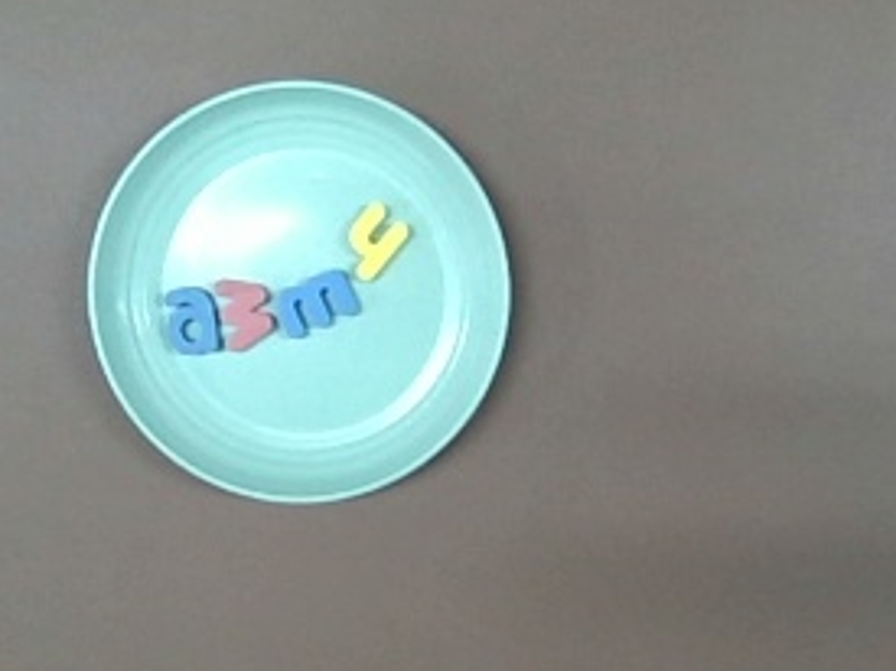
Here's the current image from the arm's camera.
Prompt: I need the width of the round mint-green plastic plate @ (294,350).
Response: 7.9 in

